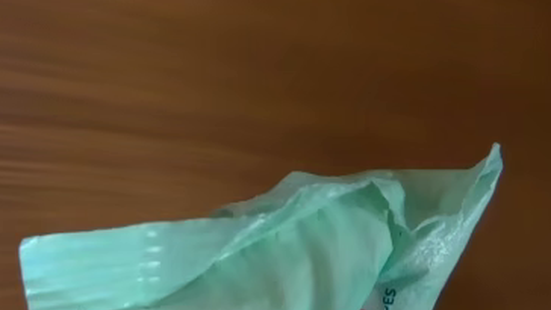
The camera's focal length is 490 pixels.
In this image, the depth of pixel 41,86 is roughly 190 millimetres.
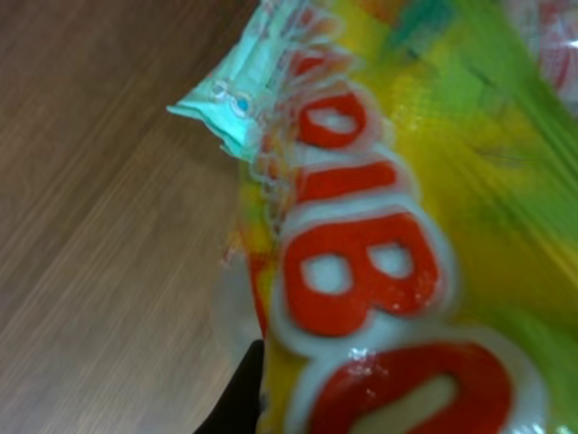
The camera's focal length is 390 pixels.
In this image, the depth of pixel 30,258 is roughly 219 millimetres.
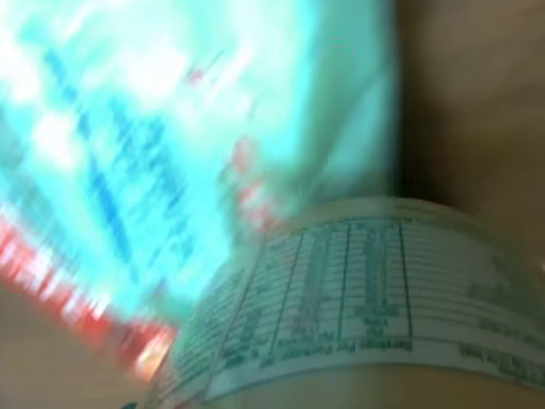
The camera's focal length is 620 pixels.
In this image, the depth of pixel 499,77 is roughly 103 millimetres.
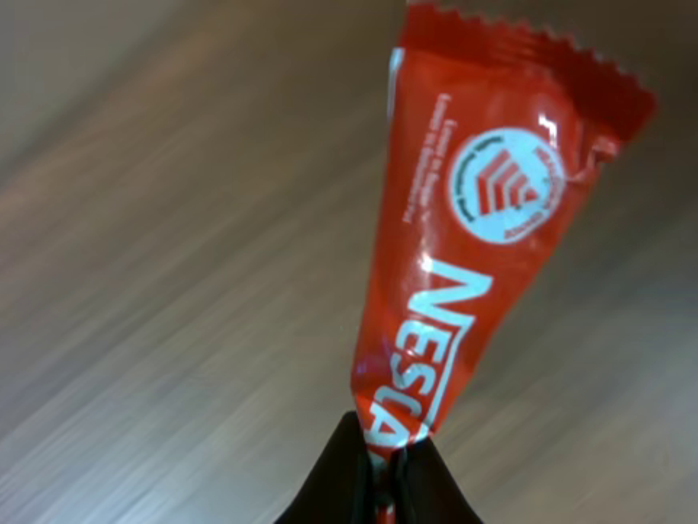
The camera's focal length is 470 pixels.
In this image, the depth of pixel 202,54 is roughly 260 millimetres.
